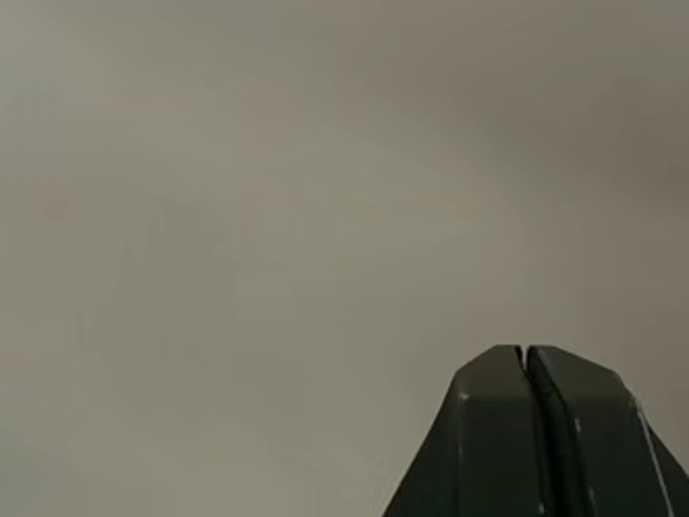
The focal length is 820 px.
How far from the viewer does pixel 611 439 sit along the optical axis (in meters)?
0.067

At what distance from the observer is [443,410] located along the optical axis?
7.5cm

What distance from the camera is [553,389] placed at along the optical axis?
0.074 meters

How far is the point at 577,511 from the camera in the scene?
0.062 meters

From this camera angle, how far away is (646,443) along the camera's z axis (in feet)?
0.216
